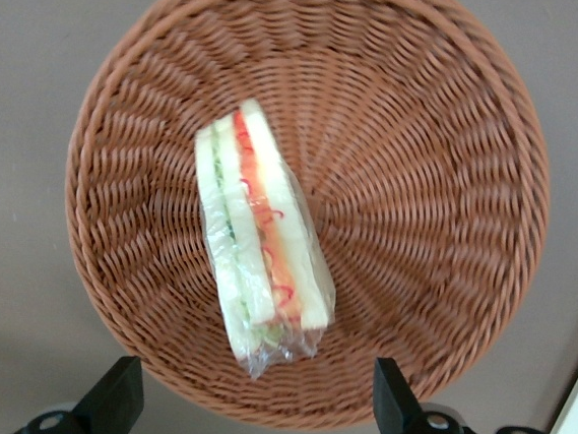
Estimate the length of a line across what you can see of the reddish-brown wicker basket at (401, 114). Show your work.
Real span ≈ 28.9 cm
Edge pixels: (67, 208), (547, 208)
Span in the image = 547 - 67 = 480 px
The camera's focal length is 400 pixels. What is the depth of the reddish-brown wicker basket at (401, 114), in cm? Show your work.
Distance from the camera = focal length · real span / span in the image = 400 · 28.9 / 480 = 24.1 cm
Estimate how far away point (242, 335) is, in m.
0.177
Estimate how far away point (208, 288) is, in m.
0.296
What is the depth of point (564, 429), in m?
0.329
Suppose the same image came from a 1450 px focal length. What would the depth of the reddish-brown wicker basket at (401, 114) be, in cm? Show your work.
Distance from the camera = focal length · real span / span in the image = 1450 · 28.9 / 480 = 87.3 cm
